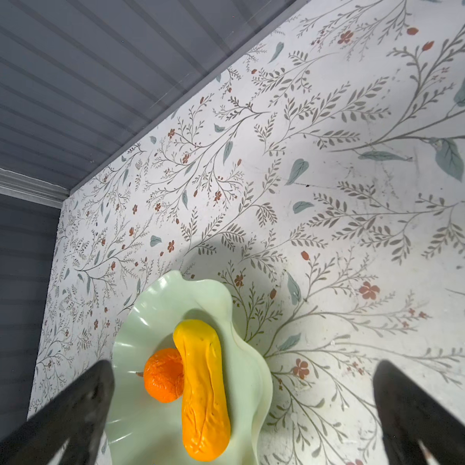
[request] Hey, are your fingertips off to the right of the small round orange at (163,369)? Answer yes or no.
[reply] yes
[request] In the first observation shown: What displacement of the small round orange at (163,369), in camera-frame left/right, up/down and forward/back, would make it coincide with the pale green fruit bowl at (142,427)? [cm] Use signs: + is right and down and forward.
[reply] (-2.6, 6.7, 1.1)
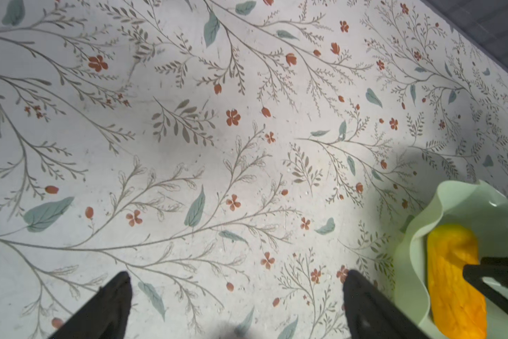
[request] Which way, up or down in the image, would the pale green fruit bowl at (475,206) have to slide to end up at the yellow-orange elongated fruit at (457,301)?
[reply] down
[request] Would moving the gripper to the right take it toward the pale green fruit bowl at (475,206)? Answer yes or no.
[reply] yes
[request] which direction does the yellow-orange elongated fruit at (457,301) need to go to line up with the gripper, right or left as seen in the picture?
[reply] left
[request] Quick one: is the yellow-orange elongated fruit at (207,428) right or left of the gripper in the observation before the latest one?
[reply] left
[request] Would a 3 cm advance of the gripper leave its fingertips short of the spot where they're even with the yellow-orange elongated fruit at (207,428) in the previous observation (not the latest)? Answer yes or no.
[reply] yes
